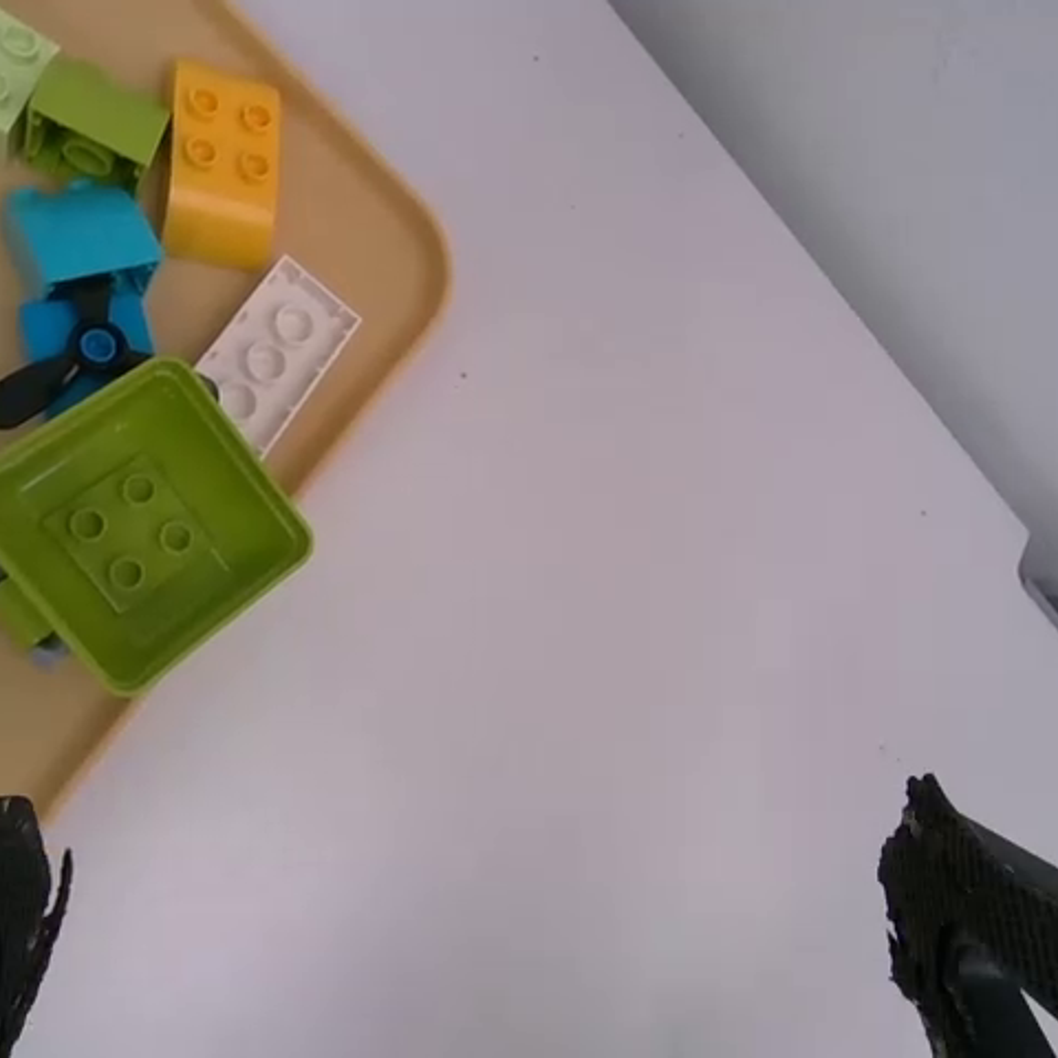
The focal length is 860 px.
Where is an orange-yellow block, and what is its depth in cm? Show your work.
Pixel: (225, 148)
Endpoints: (217, 263), (229, 77)
Size in pixels = sqrt((229 - 217)^2 + (263 - 77)^2) = 186 px
Actual size: about 5.7 cm
Depth = focal length * actual size / size in pixels = 860 * 5.7 / 186 = 26.4 cm
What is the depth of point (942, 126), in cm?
35.6
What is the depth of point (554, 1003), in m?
0.303
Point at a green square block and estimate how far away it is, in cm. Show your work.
Pixel: (98, 131)
Endpoints: (66, 179), (114, 83)
Size in pixels = sqrt((114 - 66)^2 + (179 - 83)^2) = 107 px
Actual size: about 3.0 cm
Depth = focal length * actual size / size in pixels = 860 * 3.0 / 107 = 24.1 cm
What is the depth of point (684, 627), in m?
0.350
